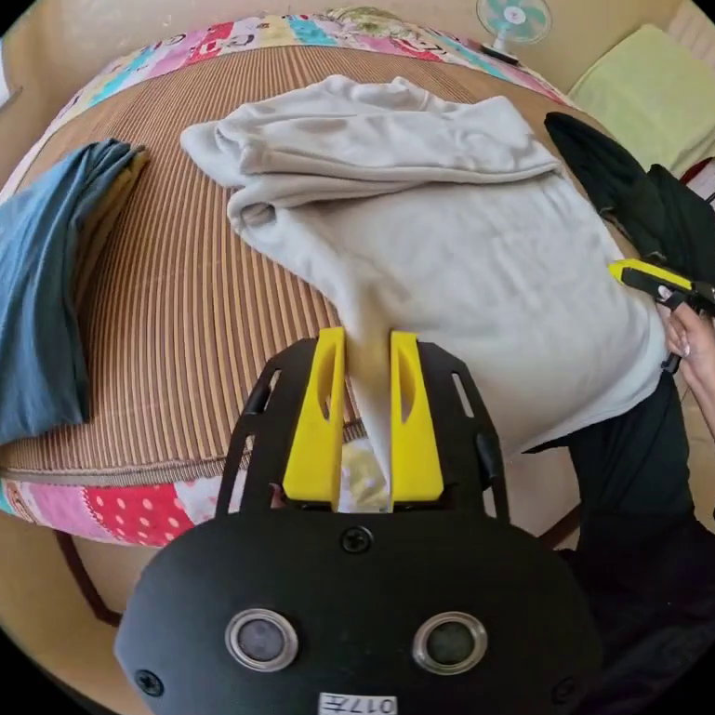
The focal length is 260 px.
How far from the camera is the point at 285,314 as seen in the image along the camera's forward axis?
0.570ft

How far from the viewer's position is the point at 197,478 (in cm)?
14.5

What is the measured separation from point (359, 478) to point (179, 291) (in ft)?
0.607

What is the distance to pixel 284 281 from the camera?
18.0 cm

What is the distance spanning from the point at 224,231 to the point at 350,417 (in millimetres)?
176

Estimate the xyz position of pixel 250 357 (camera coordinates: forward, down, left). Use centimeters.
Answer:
(16.5, 0.1, 7.0)

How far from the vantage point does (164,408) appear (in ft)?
0.491

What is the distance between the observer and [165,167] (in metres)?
0.197

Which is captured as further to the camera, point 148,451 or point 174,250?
point 174,250

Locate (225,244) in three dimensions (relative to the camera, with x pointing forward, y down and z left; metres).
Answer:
(0.182, -0.087, 0.106)

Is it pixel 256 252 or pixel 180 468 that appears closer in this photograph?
pixel 180 468

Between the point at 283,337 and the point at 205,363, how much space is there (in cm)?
5.6

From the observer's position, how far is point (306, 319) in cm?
17.6

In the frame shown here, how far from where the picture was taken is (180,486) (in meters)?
0.143

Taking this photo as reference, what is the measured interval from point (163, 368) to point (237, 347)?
2.31 inches

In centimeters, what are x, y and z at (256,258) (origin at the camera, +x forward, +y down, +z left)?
(18.2, -7.4, 7.8)

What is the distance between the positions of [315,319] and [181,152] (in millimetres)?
272

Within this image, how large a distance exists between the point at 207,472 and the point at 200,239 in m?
0.177

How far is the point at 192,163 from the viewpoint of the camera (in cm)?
20.2

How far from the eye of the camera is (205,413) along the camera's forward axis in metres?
0.153
